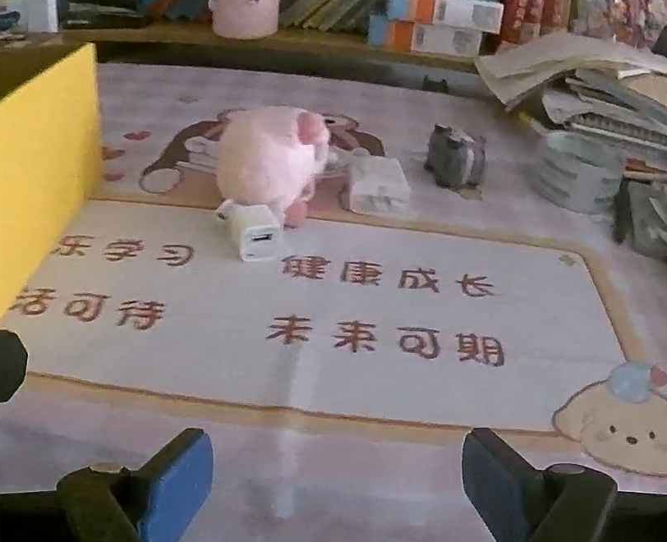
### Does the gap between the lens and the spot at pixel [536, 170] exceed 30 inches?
No.

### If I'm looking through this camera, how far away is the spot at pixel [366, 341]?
Around 0.344 metres.

